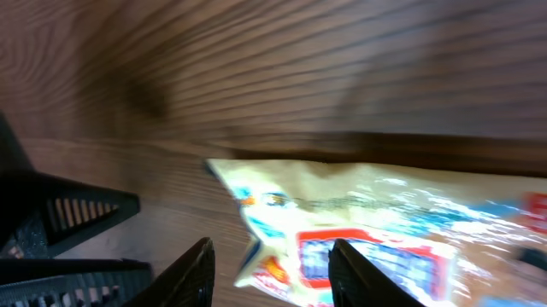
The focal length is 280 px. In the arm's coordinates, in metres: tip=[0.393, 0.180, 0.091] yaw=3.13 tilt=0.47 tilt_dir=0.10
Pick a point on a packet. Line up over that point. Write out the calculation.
Packet: at (447, 227)
Spot straight below the gripper: (342, 142)
Offset right in the picture ≈ 0.064 m
Offset up in the picture ≈ -0.028 m
Picture right, in the arm's axes = (cos(yaw), sin(yaw)) = (cos(3.13), sin(3.13)) = (-1.000, 0.012)
Picture up, in the arm's axes = (-sin(yaw), cos(yaw)) = (-0.012, -1.000)
Move = offset right × picture right + offset up × picture up = 0.064 × (-1.000, 0.012) + (-0.028) × (-0.012, -1.000) = (-0.064, 0.029) m
Goal = tip + move = (0.393, 0.180) + (-0.064, 0.029) = (0.329, 0.209) m
Distance to move = √((-0.064)² + 0.029²) = 0.070 m
Lined up to begin with (within 0.02 m)? 0.070 ≥ 0.02, so no
